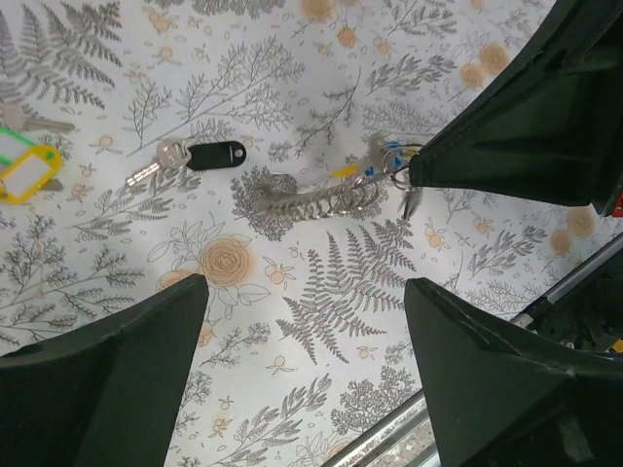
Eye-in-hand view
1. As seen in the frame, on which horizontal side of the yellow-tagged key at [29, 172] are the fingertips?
right
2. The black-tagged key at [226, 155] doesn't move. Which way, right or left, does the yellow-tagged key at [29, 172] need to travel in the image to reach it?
right
